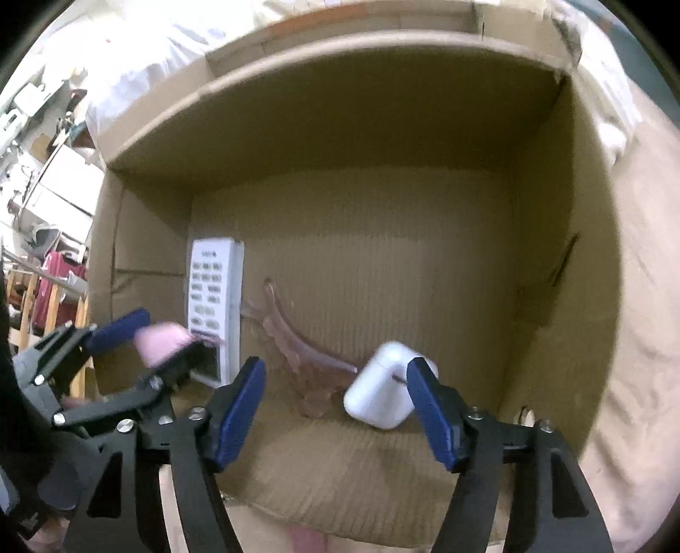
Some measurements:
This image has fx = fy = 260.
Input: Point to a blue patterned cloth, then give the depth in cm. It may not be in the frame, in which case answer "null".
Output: null
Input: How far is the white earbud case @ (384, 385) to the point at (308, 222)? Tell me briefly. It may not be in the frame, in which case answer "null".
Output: Straight line: 11.9 cm.
